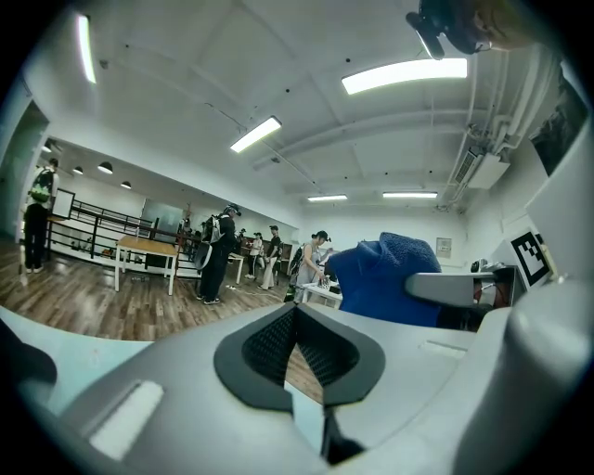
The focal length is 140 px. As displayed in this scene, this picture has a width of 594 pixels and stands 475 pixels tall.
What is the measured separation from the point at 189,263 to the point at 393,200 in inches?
245.37

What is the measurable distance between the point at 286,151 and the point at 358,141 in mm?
1699

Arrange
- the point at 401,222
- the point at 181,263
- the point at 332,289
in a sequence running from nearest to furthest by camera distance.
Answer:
1. the point at 332,289
2. the point at 181,263
3. the point at 401,222

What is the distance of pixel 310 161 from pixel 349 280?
3.82 metres

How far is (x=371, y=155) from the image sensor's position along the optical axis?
2.60 metres

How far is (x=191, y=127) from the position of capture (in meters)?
2.35

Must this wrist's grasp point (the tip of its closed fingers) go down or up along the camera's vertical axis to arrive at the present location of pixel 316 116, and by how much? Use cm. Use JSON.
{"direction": "up", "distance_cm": 223.9}

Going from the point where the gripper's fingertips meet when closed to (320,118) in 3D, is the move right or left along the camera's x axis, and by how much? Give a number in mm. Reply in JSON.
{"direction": "right", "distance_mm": 454}

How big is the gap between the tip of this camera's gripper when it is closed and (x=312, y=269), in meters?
2.03

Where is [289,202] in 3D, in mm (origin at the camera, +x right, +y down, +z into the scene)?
(-260, -1250, 5407)

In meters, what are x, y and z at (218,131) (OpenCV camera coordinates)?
(-1.832, -2.460, 2.637)

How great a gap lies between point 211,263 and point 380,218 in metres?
4.63

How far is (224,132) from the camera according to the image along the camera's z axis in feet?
8.76

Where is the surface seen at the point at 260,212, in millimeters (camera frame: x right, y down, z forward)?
(-1149, -703, 4444)

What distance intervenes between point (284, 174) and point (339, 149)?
1.98m

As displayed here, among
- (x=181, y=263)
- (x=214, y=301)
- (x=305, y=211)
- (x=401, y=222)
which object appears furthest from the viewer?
(x=305, y=211)

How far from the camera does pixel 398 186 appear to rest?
2919 millimetres

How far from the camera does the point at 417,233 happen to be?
10.950 feet

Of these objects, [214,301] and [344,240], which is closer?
[214,301]

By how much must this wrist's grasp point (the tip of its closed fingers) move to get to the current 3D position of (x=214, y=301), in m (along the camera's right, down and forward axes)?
(-1.429, 1.138, 2.018)

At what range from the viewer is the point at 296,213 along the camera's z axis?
19.103ft

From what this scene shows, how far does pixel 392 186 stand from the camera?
10.008 feet

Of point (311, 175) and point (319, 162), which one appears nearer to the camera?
point (319, 162)

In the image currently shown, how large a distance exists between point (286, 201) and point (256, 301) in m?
3.72

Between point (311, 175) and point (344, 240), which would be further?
point (344, 240)

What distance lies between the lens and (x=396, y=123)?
5.458 ft

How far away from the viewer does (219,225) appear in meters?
2.02
